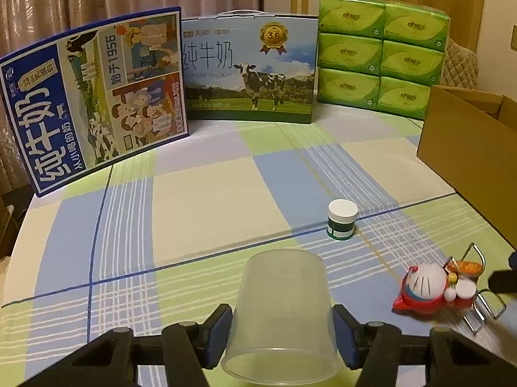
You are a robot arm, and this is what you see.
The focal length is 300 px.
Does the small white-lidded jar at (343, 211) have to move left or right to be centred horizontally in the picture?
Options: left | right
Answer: left
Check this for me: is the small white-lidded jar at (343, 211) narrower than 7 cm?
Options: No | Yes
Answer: Yes
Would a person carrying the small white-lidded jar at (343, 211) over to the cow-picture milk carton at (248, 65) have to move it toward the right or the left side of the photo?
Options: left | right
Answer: left
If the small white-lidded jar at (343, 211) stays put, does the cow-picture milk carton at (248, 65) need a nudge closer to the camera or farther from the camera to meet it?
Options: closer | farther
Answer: closer
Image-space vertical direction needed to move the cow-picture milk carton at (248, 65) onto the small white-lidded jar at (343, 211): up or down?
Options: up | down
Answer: down
